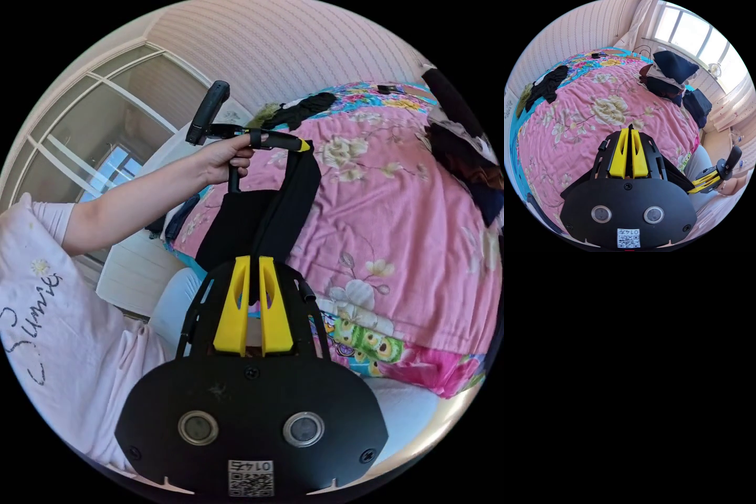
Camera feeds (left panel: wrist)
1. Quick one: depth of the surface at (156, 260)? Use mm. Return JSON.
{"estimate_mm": 1181}
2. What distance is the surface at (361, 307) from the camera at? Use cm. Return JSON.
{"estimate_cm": 15.5}
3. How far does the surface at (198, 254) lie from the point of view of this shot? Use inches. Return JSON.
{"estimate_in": 18.8}
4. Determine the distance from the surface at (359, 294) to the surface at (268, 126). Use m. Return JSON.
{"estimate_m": 1.059}
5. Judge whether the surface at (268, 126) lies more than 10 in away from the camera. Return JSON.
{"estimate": true}
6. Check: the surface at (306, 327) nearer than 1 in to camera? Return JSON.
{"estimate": false}
